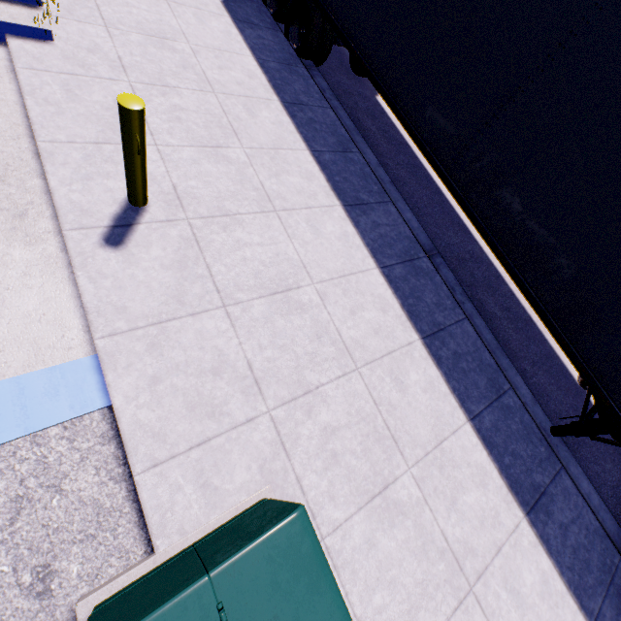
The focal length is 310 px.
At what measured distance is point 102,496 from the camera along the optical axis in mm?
2510

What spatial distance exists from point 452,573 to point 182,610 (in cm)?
294

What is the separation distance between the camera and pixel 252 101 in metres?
5.46

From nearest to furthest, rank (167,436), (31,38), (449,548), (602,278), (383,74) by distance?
(167,436) → (449,548) → (602,278) → (31,38) → (383,74)

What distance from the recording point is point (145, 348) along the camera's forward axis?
2.99 metres

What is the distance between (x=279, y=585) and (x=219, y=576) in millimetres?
353

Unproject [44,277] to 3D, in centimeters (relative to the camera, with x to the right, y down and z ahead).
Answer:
(-257, -31, 300)

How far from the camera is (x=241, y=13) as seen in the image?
6.71 m

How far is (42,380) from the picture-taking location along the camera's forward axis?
104 inches

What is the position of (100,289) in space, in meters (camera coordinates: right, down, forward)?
(-2.07, -0.21, 3.06)

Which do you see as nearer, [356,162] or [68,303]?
[68,303]

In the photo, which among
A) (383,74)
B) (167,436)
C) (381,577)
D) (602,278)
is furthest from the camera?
(383,74)

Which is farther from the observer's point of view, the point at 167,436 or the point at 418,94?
the point at 418,94

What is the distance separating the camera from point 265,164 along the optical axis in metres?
4.86

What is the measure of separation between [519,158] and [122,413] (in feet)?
17.7

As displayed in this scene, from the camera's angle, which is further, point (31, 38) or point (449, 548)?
point (31, 38)

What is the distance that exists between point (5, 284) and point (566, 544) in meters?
6.95

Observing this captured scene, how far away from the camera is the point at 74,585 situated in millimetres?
2238

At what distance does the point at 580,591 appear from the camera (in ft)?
12.3

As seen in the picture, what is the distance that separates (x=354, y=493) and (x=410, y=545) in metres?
0.78

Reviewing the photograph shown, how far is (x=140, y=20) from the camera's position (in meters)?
5.19

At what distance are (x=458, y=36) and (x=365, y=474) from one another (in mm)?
5785

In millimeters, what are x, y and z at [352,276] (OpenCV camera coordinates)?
(618, -504, 4547)
